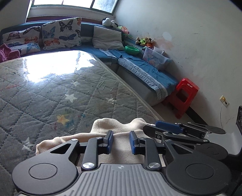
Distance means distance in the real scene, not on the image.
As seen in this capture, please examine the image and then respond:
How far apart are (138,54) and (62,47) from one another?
1.242 meters

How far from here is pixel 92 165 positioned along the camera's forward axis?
2.41 inches

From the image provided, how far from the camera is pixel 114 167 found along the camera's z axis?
0.060 m

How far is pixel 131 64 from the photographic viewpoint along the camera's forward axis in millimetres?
1402

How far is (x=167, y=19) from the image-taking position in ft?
4.637

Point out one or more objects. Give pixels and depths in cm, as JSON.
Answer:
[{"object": "cream cloth", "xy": [119, 128], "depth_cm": 16.8}, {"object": "red plastic stool", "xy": [184, 93], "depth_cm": 142.4}]

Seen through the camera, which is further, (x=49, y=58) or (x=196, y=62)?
(x=196, y=62)

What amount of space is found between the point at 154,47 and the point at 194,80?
816mm

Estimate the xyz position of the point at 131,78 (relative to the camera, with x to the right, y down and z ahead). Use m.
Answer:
(0.127, -0.353, 1.423)

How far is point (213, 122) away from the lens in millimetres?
1344

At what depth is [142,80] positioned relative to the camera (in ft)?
4.271

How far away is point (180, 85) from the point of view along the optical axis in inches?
54.00

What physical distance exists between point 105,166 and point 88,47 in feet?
5.854

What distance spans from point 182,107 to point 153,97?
20.58 inches

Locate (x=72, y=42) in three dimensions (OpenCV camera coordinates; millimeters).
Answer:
(-714, -916, 1349)

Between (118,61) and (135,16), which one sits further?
(135,16)

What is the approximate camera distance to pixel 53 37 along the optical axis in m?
1.110

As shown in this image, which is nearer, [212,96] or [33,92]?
[33,92]
